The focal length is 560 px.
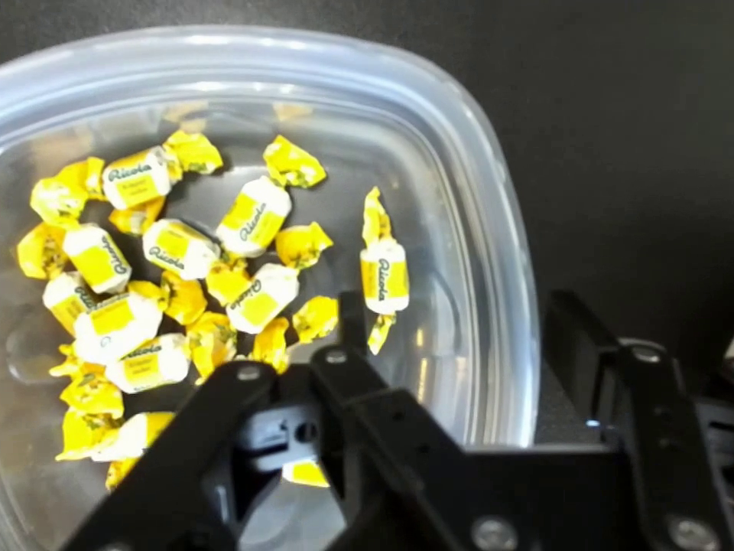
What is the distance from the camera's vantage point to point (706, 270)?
0.22 metres

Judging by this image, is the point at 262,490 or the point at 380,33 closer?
the point at 262,490

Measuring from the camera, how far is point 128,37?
0.16 meters

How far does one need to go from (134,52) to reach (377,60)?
7.0cm

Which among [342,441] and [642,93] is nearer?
[342,441]

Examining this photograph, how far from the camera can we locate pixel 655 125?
21.8 cm

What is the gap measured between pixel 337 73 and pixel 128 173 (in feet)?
0.26

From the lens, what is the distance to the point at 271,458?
0.12m

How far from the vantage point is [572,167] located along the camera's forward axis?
0.22 metres

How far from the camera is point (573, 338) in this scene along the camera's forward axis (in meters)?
0.15

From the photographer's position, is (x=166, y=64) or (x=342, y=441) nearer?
(x=342, y=441)

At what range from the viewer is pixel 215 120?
192mm

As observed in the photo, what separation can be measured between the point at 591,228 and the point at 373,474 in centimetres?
15.7

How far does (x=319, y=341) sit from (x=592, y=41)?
154 millimetres

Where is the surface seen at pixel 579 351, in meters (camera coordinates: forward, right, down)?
(0.143, 0.054, 0.019)

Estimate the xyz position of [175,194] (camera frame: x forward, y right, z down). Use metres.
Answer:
(0.208, -0.071, -0.030)

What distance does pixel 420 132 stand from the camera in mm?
190
